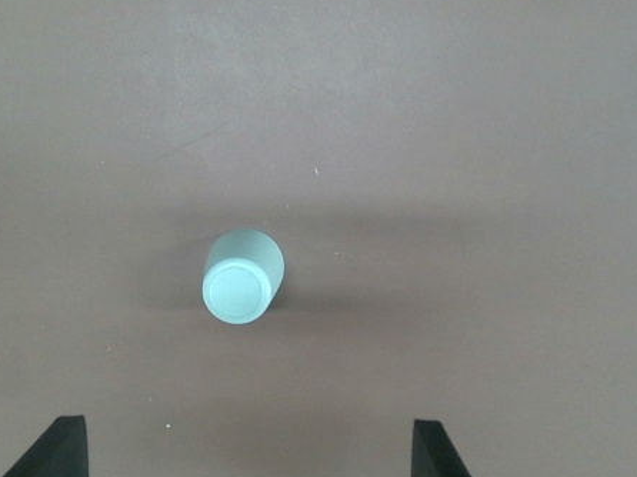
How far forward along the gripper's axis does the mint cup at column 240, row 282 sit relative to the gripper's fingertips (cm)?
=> 28.4
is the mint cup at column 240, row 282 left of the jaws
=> yes
